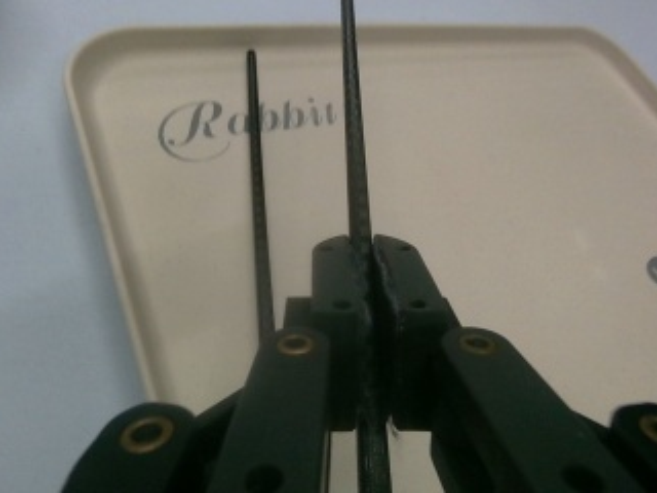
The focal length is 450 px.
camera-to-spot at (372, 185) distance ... 206 millimeters
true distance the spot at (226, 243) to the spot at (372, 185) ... 74 millimeters
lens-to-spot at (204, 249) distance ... 164 millimeters
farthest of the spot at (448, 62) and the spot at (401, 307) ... the spot at (448, 62)
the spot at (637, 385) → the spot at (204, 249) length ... 198 millimeters
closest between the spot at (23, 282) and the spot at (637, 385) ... the spot at (23, 282)
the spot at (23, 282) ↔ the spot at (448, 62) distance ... 249 millimeters
